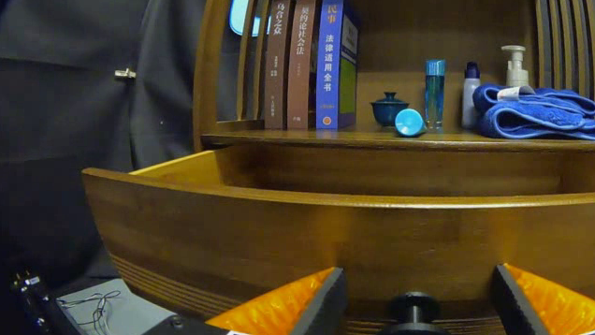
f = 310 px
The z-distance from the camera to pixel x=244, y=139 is 36.6 centimeters.
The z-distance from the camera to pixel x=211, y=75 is 37.9 centimeters.
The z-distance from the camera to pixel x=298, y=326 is 9.9 centimeters.
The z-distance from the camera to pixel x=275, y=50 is 49.9 centimeters.
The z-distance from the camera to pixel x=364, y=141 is 30.7 centimeters.
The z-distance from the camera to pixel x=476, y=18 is 50.6 centimeters.
